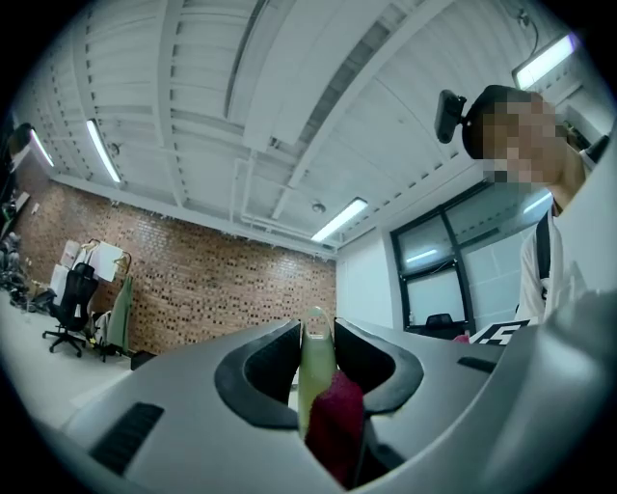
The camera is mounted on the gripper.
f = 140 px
1. depth of the point at (297, 315) relative to the point at (359, 168), how much more
A rough figure will do.
80 cm, approximately.
2. Can you tell how much farther the camera is from the point at (371, 290) than from the point at (254, 124)? A rough figure will do.
By about 128 cm.
3. What's the length of the vector from the point at (297, 315) to the point at (359, 168)? A rough figure will do.
Approximately 258 cm.
